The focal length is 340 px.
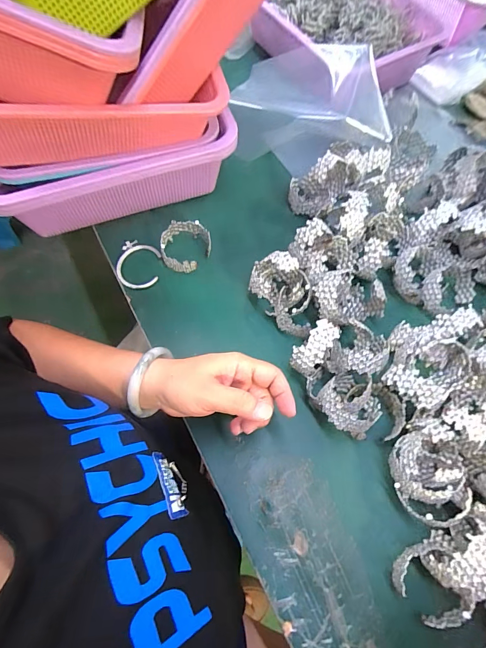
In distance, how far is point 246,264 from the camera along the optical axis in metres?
0.457

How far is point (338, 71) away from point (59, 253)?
115.0 cm

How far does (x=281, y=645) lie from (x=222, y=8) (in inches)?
28.18

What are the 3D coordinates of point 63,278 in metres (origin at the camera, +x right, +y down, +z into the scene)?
(-0.683, -0.161, 1.313)

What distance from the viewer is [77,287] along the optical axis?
1.307 meters

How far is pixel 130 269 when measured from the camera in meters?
0.439

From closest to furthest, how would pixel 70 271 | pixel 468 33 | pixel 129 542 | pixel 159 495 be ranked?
pixel 129 542 → pixel 159 495 → pixel 468 33 → pixel 70 271

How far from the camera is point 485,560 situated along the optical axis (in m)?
0.252

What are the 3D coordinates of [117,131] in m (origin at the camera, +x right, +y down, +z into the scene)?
(-0.133, -0.199, 0.388)

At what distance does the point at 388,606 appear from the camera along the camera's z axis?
0.280m

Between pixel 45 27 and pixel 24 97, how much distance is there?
0.257ft

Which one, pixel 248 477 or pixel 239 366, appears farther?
pixel 248 477

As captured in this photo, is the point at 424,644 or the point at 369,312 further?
the point at 369,312

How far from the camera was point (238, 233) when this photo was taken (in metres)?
0.478

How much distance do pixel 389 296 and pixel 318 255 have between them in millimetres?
128

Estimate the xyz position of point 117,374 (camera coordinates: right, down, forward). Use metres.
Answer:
(-0.117, 0.049, 0.313)

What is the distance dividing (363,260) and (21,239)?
1338 millimetres

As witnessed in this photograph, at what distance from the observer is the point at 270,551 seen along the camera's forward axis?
299mm

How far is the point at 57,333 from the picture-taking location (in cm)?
34.7

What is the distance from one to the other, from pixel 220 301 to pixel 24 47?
27.1 cm

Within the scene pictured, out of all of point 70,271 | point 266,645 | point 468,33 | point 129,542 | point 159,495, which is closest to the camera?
point 129,542

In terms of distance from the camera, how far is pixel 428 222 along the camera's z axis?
43.3cm

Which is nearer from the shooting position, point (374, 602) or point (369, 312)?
point (374, 602)
